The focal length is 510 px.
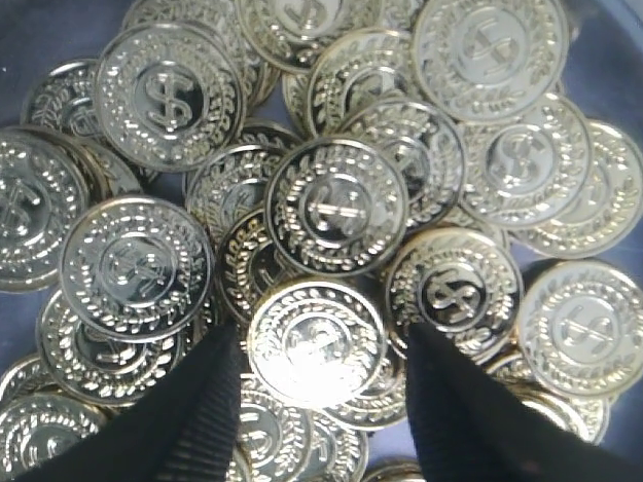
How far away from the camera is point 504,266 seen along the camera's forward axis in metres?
0.126

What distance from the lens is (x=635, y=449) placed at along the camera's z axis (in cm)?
13.6

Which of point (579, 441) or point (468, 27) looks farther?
point (468, 27)

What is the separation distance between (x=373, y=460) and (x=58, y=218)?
102 millimetres

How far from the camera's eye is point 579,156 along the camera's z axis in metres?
0.121

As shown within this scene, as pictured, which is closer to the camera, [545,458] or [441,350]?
[545,458]

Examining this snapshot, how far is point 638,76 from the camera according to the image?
11.7 cm

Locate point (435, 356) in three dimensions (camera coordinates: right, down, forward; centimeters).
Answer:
(2.3, 2.3, 10.3)

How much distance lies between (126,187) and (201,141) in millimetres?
21

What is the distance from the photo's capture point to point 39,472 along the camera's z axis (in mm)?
65

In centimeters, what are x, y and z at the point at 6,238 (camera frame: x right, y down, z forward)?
(-7.3, -0.1, 11.8)

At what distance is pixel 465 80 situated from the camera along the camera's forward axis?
4.59 inches

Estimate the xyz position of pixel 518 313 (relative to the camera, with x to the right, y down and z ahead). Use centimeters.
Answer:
(4.9, 1.8, 12.9)

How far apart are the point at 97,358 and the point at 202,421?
0.042 m

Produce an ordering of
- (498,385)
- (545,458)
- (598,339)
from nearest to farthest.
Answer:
1. (545,458)
2. (498,385)
3. (598,339)

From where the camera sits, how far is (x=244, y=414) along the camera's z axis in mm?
135

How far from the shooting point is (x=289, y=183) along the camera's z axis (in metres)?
0.119

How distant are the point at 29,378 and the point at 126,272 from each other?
4.1cm

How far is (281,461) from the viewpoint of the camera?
13.8 centimetres

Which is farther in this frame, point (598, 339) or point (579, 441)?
point (598, 339)

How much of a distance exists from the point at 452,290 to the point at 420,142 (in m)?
0.037

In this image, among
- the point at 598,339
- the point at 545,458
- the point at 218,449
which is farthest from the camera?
the point at 598,339

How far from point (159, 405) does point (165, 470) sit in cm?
1.0
